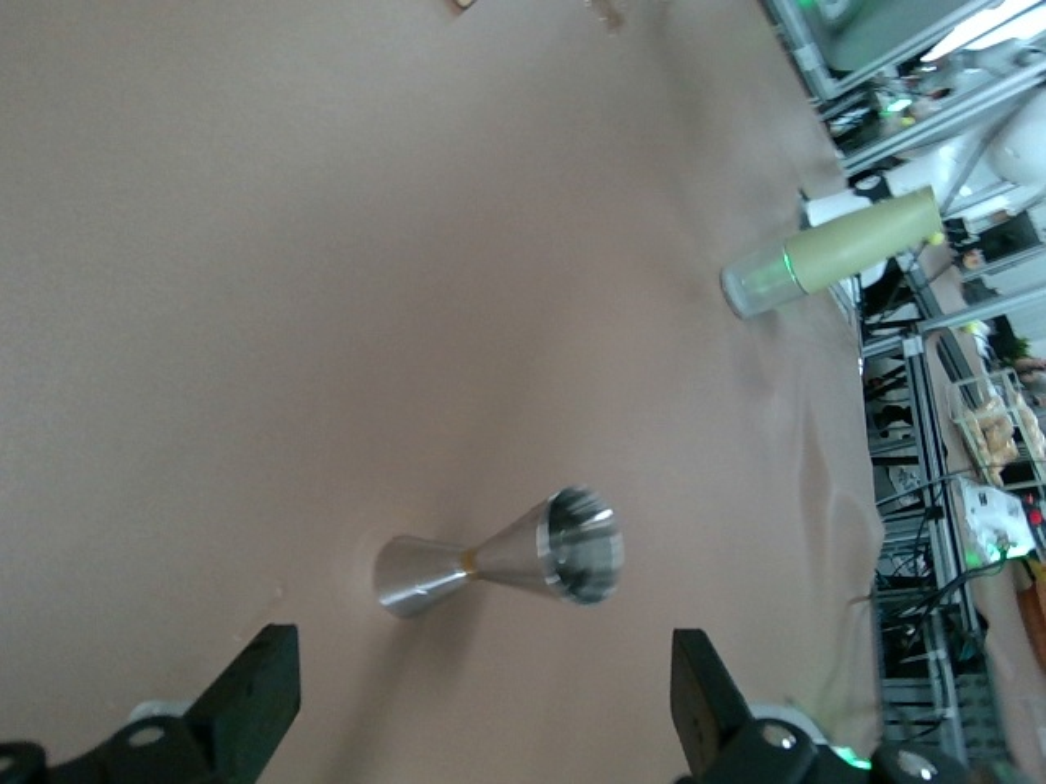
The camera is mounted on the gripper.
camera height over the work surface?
The camera is at 10.7 inches.
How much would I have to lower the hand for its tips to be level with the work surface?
I'd estimate 5.7 inches.
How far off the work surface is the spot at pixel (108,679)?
Its height is 0.0 inches.
